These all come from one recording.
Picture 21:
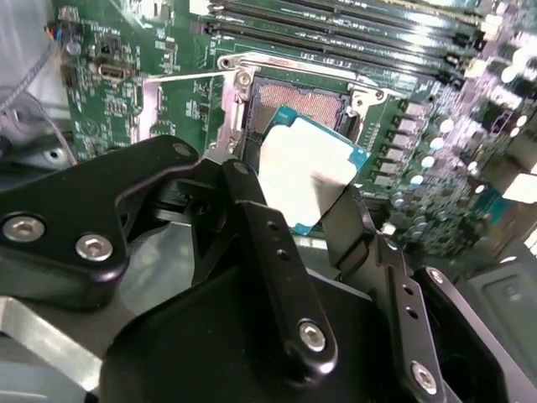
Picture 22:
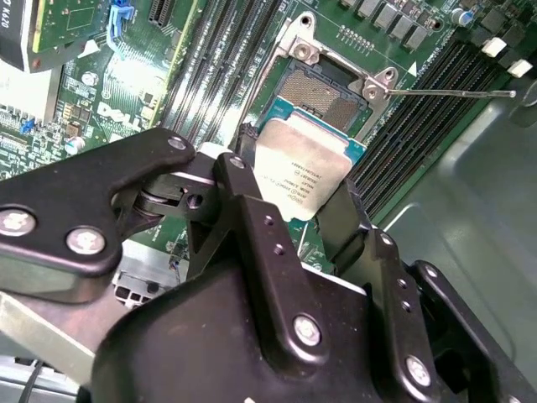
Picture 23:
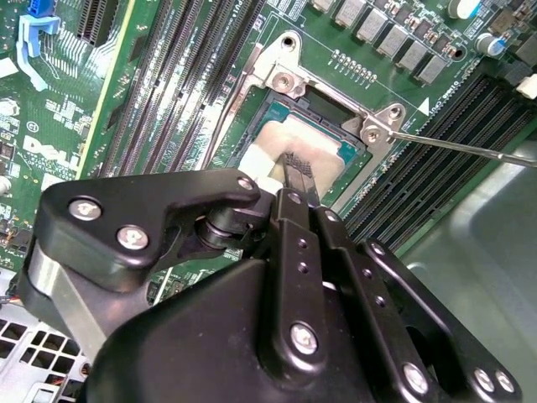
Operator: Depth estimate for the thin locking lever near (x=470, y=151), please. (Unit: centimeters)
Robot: 11.0 cm
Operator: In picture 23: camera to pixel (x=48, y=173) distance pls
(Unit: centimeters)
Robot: 16.2 cm
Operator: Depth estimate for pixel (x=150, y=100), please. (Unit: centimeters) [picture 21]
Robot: 15.5 cm
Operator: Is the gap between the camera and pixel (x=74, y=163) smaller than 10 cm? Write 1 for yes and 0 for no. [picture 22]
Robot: 1
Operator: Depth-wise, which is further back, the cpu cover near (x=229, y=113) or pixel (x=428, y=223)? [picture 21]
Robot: pixel (x=428, y=223)
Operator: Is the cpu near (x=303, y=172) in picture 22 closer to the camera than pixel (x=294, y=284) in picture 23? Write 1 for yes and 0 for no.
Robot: 0
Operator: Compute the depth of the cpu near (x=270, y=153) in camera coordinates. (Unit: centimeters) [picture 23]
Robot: 14.8 cm
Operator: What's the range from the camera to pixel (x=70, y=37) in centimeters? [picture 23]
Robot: 12.9 cm
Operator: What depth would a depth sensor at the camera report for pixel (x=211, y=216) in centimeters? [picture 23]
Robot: 10.9 cm
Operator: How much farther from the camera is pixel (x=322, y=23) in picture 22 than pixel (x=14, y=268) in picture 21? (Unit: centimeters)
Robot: 11.7 cm
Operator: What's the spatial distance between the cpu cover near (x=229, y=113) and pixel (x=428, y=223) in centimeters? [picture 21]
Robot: 17.5 cm
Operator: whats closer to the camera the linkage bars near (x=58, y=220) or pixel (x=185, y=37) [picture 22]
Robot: the linkage bars near (x=58, y=220)
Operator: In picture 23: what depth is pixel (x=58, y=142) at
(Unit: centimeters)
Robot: 15.3 cm
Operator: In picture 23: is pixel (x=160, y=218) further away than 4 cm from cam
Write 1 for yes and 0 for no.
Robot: 1
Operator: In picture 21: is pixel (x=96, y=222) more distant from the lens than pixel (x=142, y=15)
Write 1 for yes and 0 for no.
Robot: 0
